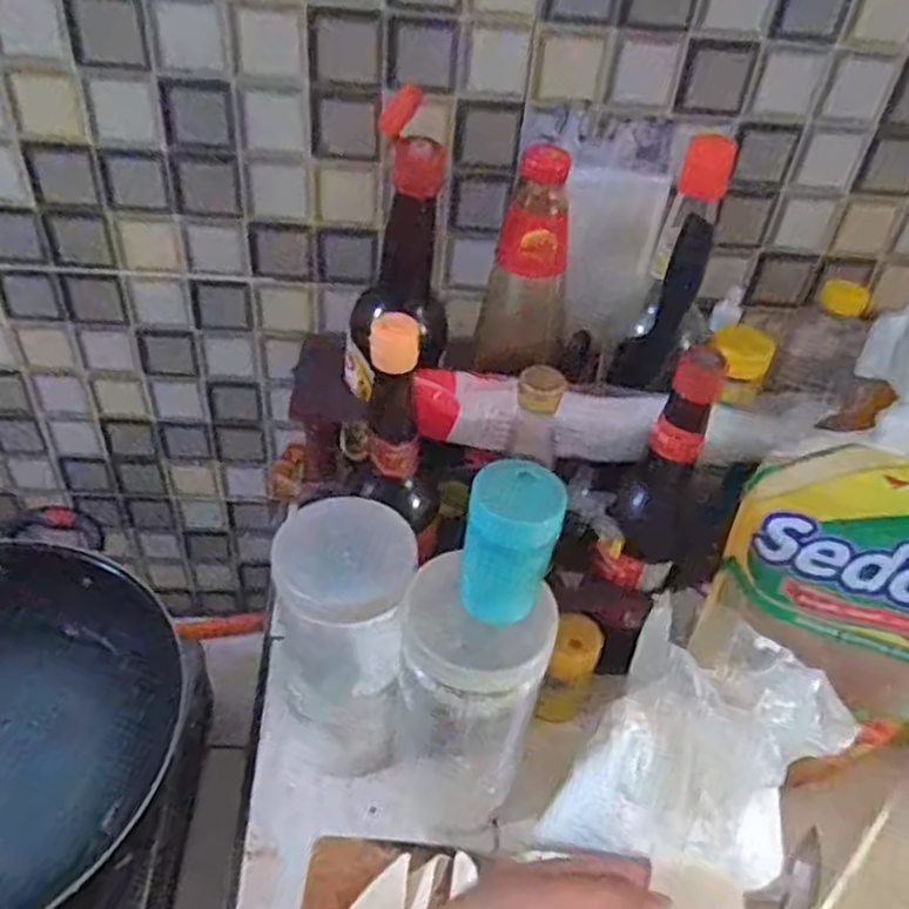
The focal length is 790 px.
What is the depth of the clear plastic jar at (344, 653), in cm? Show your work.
Edges: (344, 495), (344, 776)
True size ≈ 19.1 cm
Apparent size = 776 - 495 = 281 px
Distance = focal length · true size / apparent size = 790 · 19.1 / 281 = 53.7 cm
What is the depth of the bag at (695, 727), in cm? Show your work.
Edges: (747, 625), (625, 853)
True size ≈ 17.1 cm
Apparent size = √((747 - 625)² + (853 - 625)²) = 259 px
Distance = focal length · true size / apparent size = 790 · 17.1 / 259 = 52.2 cm
